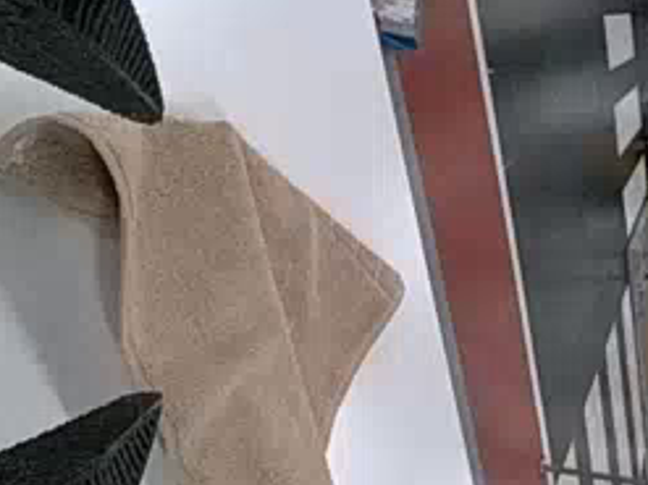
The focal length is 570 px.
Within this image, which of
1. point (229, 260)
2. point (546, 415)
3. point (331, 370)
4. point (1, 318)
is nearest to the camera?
point (1, 318)

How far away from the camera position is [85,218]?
1.004 ft

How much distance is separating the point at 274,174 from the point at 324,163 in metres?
0.077

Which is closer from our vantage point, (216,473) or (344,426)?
(216,473)

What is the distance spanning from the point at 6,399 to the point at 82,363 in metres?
0.037

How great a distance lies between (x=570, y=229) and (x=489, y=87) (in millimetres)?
1748

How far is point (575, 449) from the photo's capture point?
396.1cm

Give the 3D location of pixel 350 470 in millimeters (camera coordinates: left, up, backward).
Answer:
(-22, -183, -449)

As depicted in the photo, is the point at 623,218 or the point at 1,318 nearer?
the point at 1,318

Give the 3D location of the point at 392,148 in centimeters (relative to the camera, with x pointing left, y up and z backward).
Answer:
(-6.4, 8.7, -52.2)

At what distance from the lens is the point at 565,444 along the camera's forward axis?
12.310 ft

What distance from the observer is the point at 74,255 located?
0.978 feet

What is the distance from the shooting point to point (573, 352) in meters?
4.055

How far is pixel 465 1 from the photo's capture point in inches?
107.14

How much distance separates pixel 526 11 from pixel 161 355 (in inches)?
149.09

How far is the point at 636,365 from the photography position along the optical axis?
5.947m

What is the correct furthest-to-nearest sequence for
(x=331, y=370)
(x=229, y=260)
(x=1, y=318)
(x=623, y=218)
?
(x=623, y=218) > (x=331, y=370) > (x=229, y=260) > (x=1, y=318)

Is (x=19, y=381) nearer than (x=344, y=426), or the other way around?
(x=19, y=381)

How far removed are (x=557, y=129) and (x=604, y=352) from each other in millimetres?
2174

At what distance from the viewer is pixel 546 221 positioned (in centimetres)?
364.2

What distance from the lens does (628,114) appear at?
21.341ft

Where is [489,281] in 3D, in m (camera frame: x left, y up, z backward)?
(-0.830, -0.197, -2.769)

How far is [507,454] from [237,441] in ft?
9.552
